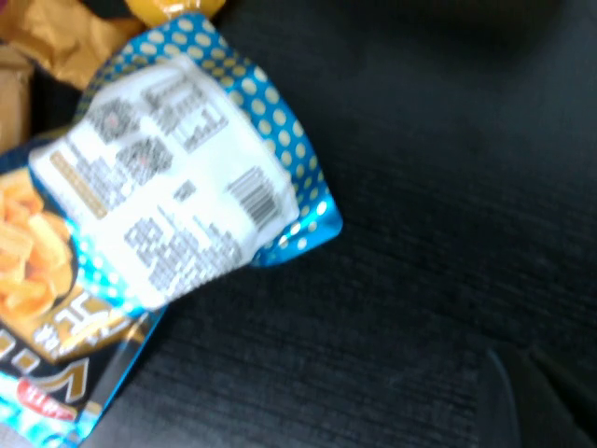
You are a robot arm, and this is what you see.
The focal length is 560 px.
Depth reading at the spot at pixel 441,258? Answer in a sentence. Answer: The camera depth at the spot at pixel 441,258 is 11.9 inches.
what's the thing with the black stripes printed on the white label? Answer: a barcode
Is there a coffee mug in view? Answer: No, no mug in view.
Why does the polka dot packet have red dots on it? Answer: The dots aren't red, they're a pale cream or yellowish color on blue.
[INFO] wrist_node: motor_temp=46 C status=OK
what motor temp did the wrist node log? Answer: The wrist node logged a motor temp of 46 C.
